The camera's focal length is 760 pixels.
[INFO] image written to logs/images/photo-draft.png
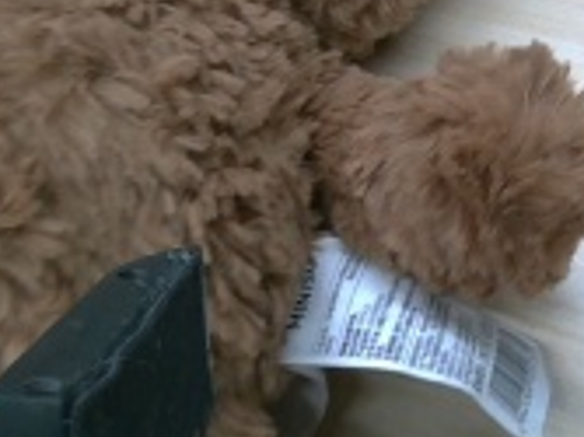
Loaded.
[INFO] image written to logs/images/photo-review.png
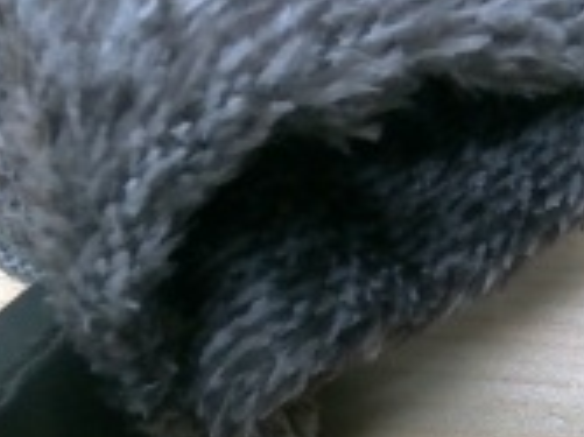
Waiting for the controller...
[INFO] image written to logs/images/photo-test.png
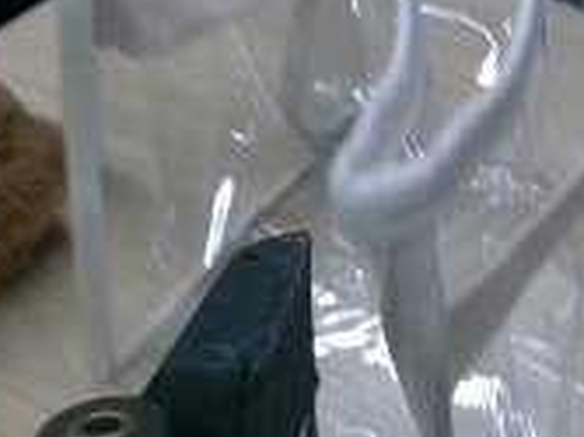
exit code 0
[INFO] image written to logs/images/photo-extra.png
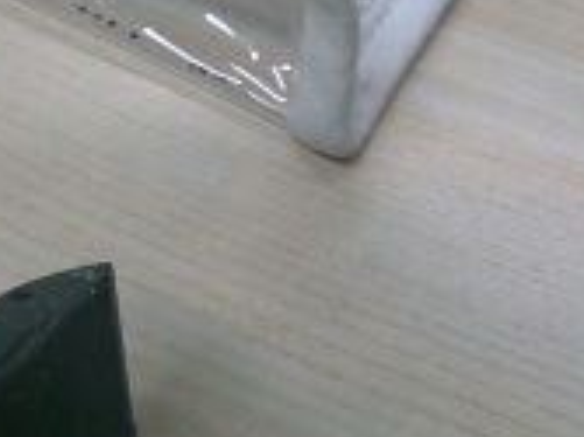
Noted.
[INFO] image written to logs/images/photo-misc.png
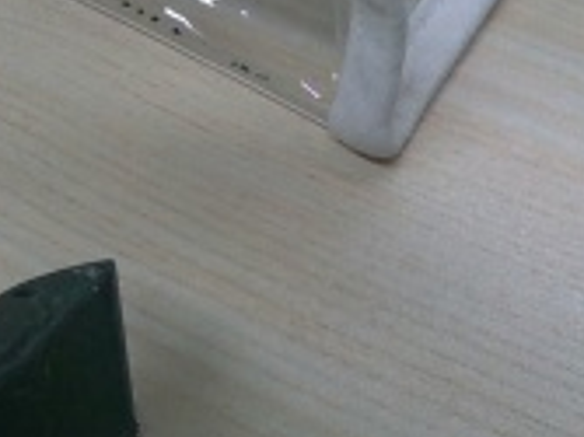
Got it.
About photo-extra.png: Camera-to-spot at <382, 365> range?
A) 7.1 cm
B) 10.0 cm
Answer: B
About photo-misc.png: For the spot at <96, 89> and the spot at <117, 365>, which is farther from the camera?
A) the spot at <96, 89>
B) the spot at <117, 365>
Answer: A
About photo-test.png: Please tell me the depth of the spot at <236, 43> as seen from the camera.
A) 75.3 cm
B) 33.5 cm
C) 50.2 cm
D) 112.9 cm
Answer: C
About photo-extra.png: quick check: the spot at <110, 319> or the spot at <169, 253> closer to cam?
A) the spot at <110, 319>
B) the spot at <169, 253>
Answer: A
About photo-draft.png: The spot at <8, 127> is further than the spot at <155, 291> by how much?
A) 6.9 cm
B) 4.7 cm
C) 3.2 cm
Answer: A
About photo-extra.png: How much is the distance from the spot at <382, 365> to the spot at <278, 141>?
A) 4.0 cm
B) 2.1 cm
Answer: A
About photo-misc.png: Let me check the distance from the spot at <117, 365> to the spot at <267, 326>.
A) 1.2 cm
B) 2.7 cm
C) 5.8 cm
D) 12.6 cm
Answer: B
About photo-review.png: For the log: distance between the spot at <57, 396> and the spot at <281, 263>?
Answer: 2.2 cm
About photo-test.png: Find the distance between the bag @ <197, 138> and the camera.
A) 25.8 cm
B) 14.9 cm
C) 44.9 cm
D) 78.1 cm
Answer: C
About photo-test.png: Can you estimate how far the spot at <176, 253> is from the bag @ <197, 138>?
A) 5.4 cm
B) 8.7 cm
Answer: B
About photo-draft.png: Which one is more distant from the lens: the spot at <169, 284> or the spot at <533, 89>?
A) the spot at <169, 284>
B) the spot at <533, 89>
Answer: B
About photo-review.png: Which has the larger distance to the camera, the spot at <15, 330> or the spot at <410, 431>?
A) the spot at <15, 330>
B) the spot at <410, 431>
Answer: B
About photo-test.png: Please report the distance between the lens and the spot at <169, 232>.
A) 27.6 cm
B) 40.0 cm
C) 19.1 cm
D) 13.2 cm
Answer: B
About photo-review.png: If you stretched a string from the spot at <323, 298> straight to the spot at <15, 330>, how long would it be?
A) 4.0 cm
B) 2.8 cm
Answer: B
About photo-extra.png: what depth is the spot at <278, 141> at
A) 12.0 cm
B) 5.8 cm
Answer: A
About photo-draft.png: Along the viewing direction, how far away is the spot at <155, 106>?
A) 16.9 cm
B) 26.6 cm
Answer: A
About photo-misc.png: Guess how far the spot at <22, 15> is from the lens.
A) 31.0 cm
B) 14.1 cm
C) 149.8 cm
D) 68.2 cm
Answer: B
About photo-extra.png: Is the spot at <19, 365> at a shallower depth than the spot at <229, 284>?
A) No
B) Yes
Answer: B
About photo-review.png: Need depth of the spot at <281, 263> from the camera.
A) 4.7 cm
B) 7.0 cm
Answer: B
